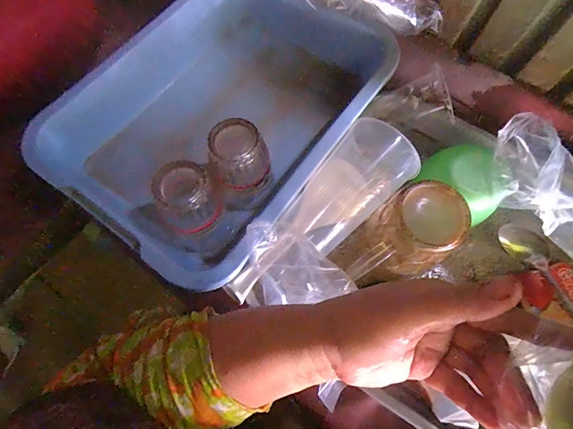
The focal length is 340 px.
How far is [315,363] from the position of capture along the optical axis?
0.212 metres

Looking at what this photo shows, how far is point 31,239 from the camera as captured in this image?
46.7 cm

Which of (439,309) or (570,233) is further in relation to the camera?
(570,233)

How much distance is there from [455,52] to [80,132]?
1.700 feet

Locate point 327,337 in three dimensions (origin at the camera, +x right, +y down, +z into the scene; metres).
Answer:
(0.025, 0.073, 0.204)

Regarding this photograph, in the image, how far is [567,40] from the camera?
0.403 metres

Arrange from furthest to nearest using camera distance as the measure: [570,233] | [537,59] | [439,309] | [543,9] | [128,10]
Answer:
[128,10] → [537,59] → [543,9] → [570,233] → [439,309]

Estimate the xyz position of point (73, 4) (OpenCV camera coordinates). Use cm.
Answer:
(-26.1, -25.8, 41.3)

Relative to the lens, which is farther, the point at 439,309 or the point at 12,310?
the point at 12,310

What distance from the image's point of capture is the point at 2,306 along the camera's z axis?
0.434m

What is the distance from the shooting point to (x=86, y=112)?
0.391m

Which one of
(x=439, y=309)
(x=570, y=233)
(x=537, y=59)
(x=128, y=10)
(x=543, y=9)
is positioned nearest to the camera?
(x=439, y=309)

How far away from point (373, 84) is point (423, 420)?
13.71 inches

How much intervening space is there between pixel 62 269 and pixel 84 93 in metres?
0.254

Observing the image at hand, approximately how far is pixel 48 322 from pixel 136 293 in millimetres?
127

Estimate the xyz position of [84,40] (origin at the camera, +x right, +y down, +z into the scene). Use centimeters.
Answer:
(-28.4, -24.7, 47.6)

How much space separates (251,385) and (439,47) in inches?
20.19

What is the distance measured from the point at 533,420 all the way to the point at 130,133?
0.479 m

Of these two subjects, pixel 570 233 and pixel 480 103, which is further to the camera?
pixel 480 103

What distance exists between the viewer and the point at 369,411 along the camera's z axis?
332 mm

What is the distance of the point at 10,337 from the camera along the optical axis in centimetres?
46.7

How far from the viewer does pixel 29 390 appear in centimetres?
51.6

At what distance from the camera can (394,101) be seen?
1.330ft
